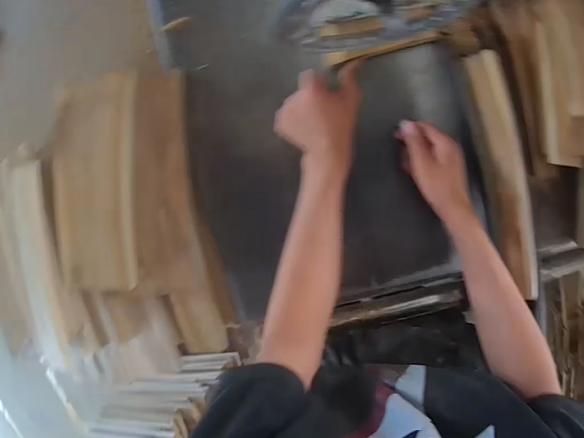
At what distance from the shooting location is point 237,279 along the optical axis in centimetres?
54.7

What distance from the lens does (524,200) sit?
1.307 ft

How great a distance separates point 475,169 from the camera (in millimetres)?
422

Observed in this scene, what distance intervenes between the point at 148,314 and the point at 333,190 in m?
0.368

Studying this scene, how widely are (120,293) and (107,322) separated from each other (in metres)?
0.080

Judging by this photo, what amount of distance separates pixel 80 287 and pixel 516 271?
26.83 inches

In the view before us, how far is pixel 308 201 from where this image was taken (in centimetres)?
43.5

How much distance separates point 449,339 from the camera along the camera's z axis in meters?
0.457

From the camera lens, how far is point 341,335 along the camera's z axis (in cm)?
53.5

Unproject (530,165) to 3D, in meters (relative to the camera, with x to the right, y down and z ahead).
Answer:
(0.340, -0.086, 0.422)

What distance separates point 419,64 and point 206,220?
393 mm

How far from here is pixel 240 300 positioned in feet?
1.824

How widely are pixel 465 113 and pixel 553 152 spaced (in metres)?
0.135

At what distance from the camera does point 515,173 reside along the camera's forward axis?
39.6cm

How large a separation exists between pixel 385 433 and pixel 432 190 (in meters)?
0.283

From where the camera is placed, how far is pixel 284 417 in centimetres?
27.3

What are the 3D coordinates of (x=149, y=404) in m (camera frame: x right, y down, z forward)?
(-0.561, 0.693, 1.144)

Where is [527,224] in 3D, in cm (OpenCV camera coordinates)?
(31.8, 0.1, 40.4)
